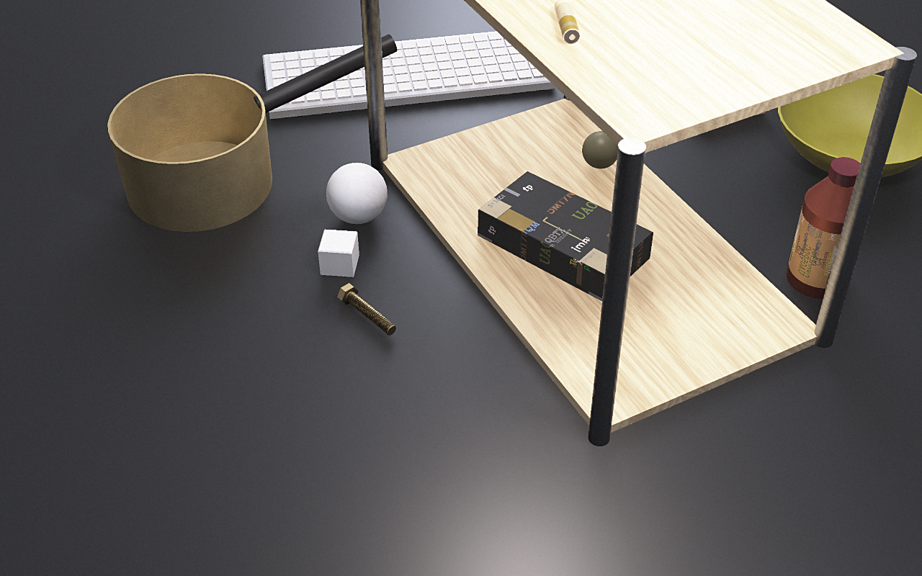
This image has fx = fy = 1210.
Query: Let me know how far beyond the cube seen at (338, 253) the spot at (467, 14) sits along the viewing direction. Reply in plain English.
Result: Roughly 0.4 m farther from the camera.
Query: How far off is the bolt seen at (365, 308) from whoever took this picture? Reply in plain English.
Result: Around 1.2 m.
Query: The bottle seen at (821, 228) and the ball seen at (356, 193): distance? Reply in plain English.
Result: Around 0.5 m, point to point.
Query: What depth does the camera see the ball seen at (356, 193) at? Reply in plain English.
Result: It's roughly 1.3 m from the lens.
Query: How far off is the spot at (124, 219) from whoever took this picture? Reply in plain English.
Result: Estimated at 1.3 m.
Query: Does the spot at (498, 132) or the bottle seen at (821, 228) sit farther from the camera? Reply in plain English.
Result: The spot at (498, 132), I'd say.
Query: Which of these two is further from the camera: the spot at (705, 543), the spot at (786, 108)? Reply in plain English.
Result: the spot at (786, 108)
